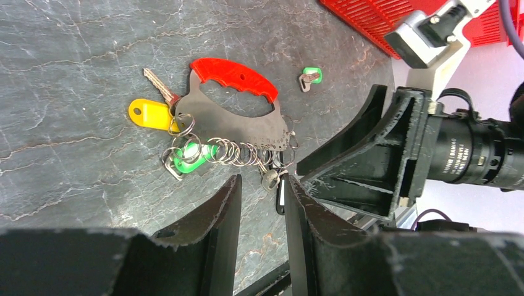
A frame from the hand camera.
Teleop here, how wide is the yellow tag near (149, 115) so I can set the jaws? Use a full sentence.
The span of the yellow tag near (149, 115) from edge to edge is 2.1 cm.
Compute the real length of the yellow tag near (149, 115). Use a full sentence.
Tip to tip, the yellow tag near (149, 115) measures about 3.2 cm.
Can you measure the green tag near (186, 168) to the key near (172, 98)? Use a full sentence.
Measured in 3D, the distance from the green tag near (186, 168) to the key near (172, 98) is 5.9 cm.
